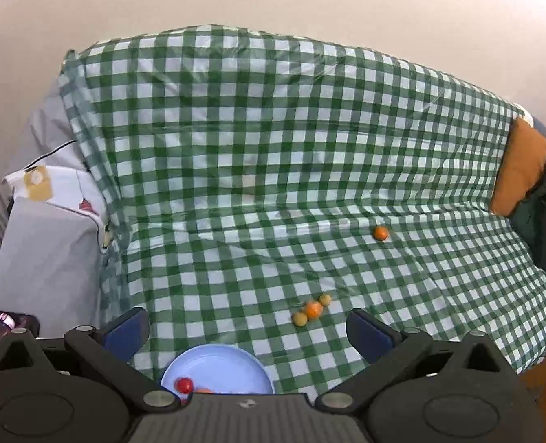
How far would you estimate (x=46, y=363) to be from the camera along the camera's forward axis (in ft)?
0.190

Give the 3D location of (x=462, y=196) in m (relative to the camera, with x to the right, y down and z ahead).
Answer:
(0.725, -0.102, 0.990)

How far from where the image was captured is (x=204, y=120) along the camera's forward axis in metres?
0.635

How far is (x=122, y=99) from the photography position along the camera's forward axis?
544 mm

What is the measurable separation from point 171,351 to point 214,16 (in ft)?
2.496

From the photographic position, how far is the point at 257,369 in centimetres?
49.4

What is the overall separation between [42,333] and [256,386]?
36.7 cm

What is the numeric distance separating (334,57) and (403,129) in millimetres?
292

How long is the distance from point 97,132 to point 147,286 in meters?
0.345

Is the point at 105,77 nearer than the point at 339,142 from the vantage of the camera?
Yes

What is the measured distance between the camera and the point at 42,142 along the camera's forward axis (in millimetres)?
499

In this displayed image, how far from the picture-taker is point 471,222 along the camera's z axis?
36.90 inches

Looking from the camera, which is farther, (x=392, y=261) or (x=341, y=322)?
(x=392, y=261)

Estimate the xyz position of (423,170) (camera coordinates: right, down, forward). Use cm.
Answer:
(47.8, -16.6, 87.1)

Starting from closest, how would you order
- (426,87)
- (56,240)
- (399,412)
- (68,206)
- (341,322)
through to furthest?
1. (399,412)
2. (56,240)
3. (68,206)
4. (341,322)
5. (426,87)

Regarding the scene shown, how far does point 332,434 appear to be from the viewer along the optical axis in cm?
4.7

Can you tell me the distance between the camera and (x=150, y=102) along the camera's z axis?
1.876 feet

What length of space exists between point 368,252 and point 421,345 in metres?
0.710

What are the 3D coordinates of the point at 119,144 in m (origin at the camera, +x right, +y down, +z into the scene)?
(-0.329, -0.173, 0.585)

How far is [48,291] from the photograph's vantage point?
0.374 metres

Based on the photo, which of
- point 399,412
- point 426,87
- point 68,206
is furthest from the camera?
point 426,87

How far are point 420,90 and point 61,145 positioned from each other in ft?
3.028

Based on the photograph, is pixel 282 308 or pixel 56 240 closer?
pixel 56 240
